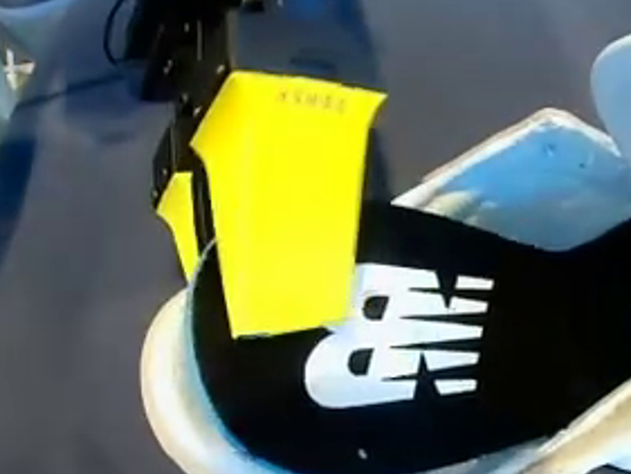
From the viewpoint of this photo, point <236, 268> is 2.9 in away.
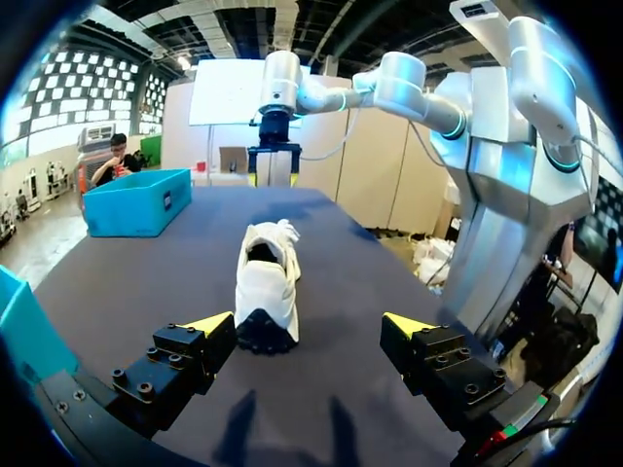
From the viewpoint of this photo, point <220, 306> is 11.4 in away.
